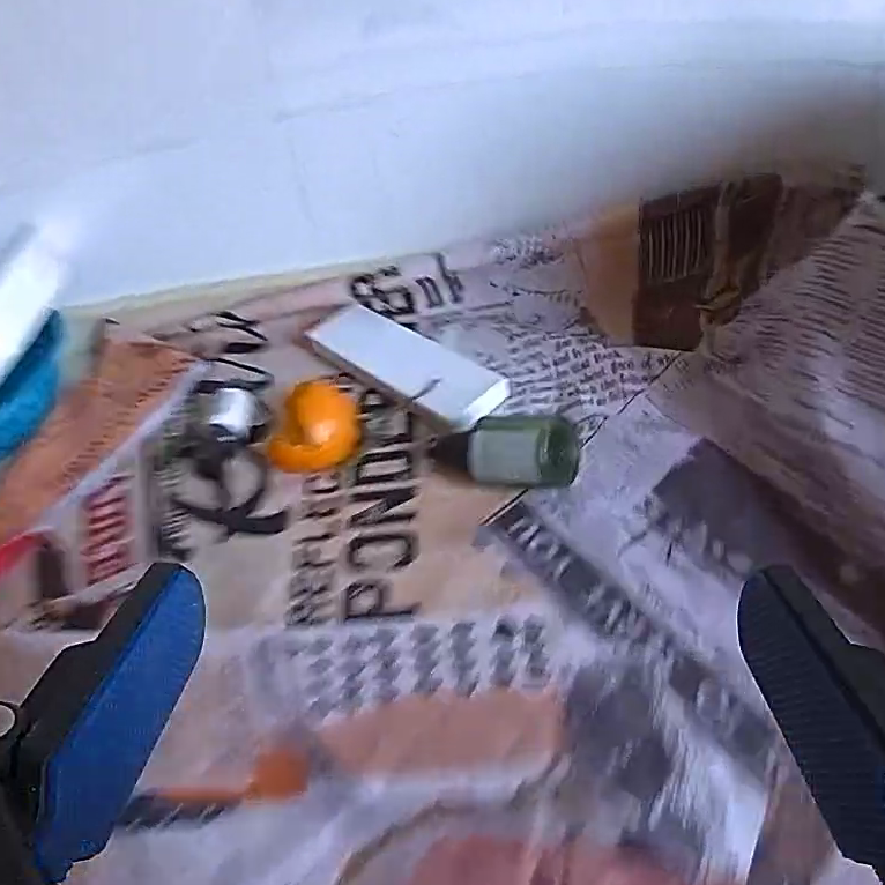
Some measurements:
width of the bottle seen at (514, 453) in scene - 4.0 centimetres.
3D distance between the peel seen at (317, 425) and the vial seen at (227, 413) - 8.0 centimetres.
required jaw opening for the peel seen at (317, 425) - 5.4 centimetres.
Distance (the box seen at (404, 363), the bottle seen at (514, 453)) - 12.8 centimetres.
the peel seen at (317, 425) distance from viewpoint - 41.4 centimetres.
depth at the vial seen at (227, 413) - 45.2 centimetres.
